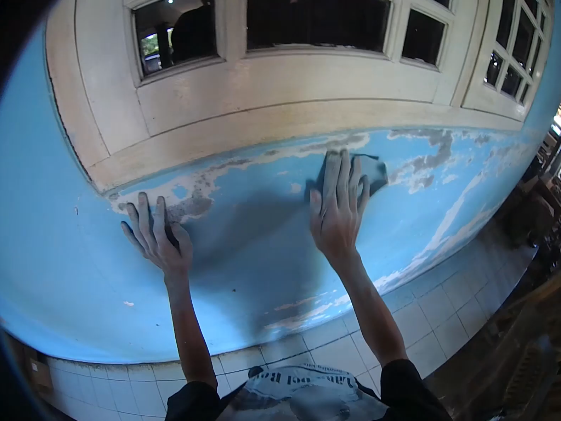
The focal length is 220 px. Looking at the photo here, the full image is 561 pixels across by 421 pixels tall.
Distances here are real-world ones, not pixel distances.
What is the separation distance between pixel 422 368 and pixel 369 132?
60.23 inches

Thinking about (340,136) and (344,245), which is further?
(344,245)

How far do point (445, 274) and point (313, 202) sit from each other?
187.8cm

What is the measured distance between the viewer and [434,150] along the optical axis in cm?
34.9

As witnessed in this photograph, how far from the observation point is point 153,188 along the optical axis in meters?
0.244

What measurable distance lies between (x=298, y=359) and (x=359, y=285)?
1155mm

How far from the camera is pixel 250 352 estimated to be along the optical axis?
124.1 cm

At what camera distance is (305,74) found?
7.89 inches

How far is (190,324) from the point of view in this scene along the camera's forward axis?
342 mm

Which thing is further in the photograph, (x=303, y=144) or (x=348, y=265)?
(x=348, y=265)

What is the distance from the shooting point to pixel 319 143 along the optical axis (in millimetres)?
274

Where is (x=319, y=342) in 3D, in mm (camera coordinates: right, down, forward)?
(233, 883, 1250)

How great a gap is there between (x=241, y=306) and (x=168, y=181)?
512 millimetres

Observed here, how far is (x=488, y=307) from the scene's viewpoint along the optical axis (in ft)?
3.738

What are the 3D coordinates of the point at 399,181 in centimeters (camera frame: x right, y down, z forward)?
(24.2, -6.1, 39.6)

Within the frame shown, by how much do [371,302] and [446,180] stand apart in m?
0.399

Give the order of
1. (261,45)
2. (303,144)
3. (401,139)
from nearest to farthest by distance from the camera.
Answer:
(261,45)
(303,144)
(401,139)

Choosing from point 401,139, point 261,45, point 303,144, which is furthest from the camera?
point 401,139

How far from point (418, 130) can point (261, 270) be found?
43.6 centimetres

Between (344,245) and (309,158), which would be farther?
(344,245)

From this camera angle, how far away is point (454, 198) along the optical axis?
561 millimetres

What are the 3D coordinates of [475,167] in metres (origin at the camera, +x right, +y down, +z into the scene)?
(0.598, -0.142, 0.464)

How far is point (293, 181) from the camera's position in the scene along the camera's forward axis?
1.037 feet
